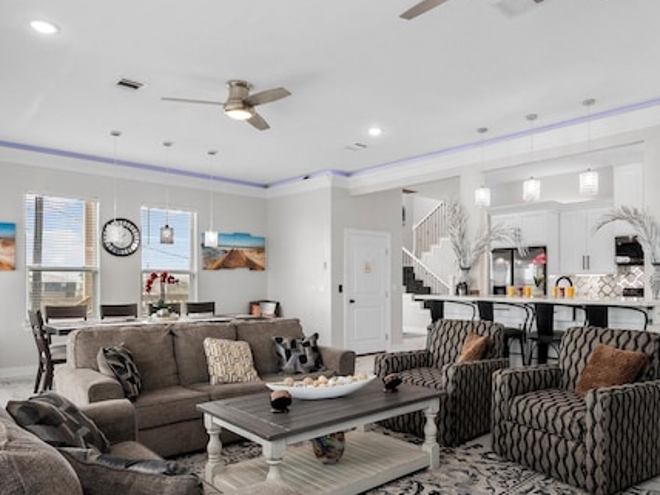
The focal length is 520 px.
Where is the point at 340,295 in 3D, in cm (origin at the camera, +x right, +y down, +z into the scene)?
(17, 75, 799)

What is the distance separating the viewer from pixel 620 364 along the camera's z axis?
10.3 ft

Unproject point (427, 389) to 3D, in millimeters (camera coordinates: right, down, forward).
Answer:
(650, 940, 3352)

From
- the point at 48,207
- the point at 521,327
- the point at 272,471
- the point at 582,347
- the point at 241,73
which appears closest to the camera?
the point at 272,471

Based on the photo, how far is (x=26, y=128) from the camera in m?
6.05

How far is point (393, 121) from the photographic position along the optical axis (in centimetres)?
562

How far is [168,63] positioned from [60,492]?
3.76 m

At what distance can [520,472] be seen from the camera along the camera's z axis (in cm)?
305

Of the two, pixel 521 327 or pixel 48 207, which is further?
pixel 48 207

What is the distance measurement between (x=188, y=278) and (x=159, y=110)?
11.0 feet

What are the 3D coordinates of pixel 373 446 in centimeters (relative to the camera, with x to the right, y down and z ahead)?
(30, 133, 338)

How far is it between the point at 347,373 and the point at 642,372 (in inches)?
87.2

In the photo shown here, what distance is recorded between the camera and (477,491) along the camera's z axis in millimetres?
2815

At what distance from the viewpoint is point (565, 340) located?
3664mm

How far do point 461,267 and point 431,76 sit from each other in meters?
2.54

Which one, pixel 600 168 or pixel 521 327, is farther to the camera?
pixel 600 168

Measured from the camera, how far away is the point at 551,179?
26.7 ft

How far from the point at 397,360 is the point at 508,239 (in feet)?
14.4

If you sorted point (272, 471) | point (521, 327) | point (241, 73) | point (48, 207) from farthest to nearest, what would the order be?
point (48, 207) → point (521, 327) → point (241, 73) → point (272, 471)

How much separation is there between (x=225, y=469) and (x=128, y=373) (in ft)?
3.41

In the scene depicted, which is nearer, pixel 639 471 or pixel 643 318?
pixel 639 471

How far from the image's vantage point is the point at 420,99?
497 centimetres

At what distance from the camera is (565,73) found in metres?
4.29
